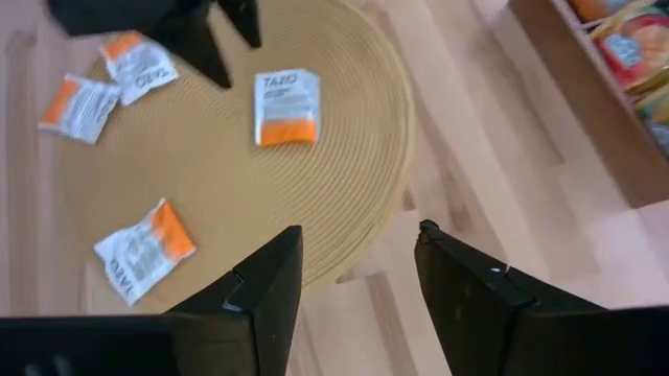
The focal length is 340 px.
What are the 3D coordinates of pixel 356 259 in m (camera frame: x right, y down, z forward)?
(0.021, 0.065, 0.294)

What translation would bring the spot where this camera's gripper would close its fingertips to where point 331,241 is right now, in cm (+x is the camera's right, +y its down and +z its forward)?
(-1.2, 3.2, 19.0)

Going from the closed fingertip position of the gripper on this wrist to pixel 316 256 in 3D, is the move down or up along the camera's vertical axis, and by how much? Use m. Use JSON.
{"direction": "down", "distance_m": 0.044}

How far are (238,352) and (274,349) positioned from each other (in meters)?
0.023

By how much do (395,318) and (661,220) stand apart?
243mm

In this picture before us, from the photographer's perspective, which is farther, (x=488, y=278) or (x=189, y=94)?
(x=189, y=94)

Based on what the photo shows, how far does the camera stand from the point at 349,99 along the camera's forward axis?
1.115 feet

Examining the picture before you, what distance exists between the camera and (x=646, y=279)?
276 mm

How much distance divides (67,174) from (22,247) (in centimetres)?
7.7

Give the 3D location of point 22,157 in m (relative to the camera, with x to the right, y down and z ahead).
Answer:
(-0.321, -0.028, 0.348)

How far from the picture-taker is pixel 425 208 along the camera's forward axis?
306 mm

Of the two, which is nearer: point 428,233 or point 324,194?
point 428,233

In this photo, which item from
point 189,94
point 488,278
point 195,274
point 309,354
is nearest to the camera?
point 488,278

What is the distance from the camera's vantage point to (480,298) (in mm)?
69

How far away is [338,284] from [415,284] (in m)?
0.065

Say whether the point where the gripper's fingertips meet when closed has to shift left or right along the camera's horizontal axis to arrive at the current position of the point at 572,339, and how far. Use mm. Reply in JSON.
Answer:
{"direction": "right", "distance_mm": 23}

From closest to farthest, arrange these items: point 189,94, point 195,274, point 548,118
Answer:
point 195,274, point 548,118, point 189,94

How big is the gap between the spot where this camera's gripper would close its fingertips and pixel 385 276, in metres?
0.194

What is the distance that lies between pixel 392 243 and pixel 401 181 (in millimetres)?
58

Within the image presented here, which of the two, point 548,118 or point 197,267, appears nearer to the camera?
point 197,267

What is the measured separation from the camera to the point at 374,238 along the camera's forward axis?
0.980 feet

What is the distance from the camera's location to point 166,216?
1.029 feet

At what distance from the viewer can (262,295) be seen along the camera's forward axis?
2.54 inches

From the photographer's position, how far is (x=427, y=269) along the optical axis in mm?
96

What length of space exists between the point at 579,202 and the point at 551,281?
0.077 m

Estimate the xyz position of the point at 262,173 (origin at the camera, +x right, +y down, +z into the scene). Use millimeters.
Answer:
(-66, -10, 321)

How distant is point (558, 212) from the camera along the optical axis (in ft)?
0.974
